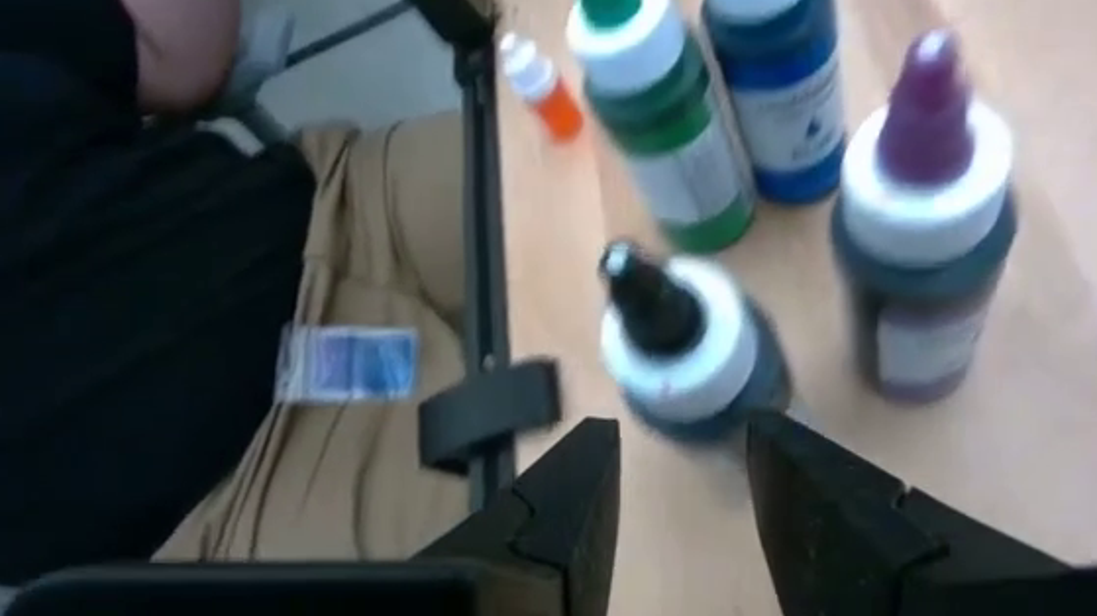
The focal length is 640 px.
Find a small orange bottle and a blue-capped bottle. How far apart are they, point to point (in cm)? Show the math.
Small orange bottle: at (530, 73), depth ≈ 24.9 cm
Blue-capped bottle: at (770, 16), depth ≈ 15.8 cm
Offset in the image plane ≈ 7.6 cm
Depth offset = 24.9 - 15.8 = 9.1 cm
Straight-line distance = sqrt(offset in the image plane^2 + depth offset^2) = sqrt(7.6^2 + 9.1^2) = 11.9 cm
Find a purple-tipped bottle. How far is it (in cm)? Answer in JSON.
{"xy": [923, 222], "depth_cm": 10.9}
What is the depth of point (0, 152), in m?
0.451
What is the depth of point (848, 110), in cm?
23.2
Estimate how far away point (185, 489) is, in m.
0.502
